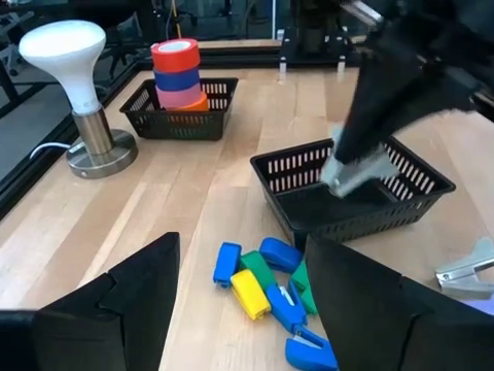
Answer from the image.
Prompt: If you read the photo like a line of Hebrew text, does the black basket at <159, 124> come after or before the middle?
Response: after

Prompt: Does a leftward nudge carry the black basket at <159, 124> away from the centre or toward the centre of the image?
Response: away from the centre

